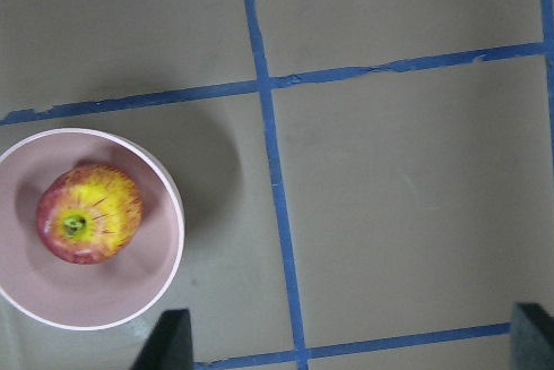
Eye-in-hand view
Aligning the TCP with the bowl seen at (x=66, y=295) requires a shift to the left.
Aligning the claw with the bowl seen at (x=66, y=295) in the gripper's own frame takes 8 inches to the left and 4 inches down.
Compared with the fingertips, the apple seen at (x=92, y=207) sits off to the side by 7 inches to the left.
